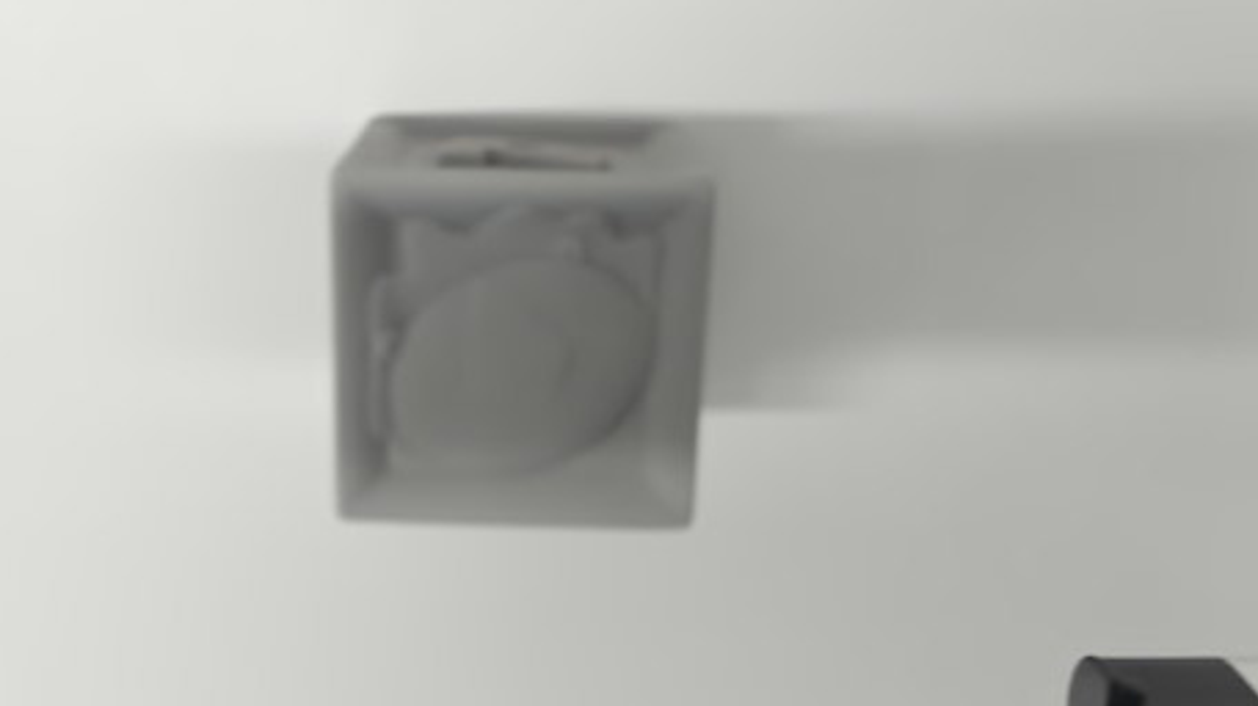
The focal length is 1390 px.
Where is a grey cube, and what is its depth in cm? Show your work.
Location: (522, 257)
Opposite edges: (337, 321), (704, 321)
Apparent span = 704 − 337 = 367 px
Physical span ≈ 5.2 cm
Distance = focal length × physical span / apparent span = 1390 × 5.2 / 367 = 19.7 cm
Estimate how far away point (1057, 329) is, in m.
0.25
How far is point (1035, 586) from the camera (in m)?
0.27
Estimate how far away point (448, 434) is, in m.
0.20
